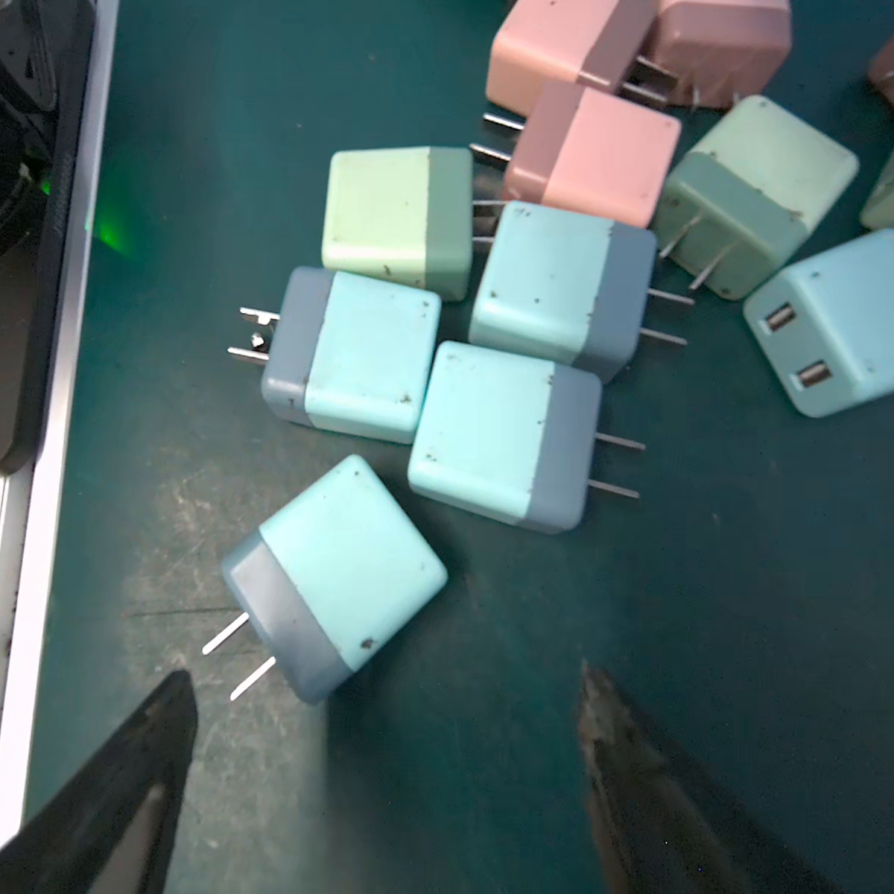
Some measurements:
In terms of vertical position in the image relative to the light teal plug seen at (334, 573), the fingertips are further down.
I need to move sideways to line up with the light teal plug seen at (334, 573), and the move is 16 mm left.
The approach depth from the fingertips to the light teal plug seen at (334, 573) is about 39 mm.
